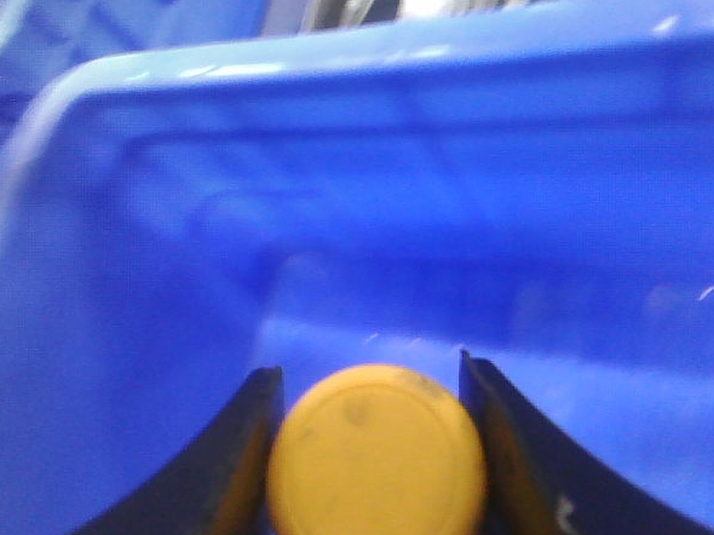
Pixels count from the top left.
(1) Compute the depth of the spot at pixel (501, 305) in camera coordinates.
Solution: 29.2 cm, roughly.
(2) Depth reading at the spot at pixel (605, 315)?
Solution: The camera is 27.2 cm from the spot at pixel (605, 315).
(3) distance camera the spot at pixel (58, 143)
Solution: It's 22.6 cm away.
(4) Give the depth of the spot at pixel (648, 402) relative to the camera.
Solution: Looks like 25.6 cm.
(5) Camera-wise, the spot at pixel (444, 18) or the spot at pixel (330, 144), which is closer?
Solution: Going with the spot at pixel (444, 18).
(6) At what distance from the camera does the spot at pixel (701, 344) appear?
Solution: 25.3 cm or so.
